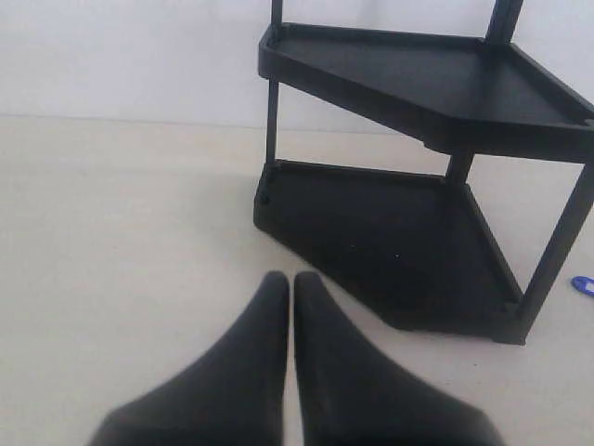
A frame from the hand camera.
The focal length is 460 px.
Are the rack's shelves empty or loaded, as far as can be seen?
They look empty.
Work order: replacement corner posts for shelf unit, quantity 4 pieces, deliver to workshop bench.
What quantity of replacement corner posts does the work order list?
4 pieces
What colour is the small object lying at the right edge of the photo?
The small object at the right edge is blue.
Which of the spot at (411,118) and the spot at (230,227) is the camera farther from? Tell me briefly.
It would be the spot at (230,227).
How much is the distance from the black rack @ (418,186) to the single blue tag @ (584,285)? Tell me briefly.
approx 19.5 centimetres
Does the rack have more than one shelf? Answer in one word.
Yes
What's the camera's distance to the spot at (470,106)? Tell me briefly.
About 30.3 centimetres from the camera.
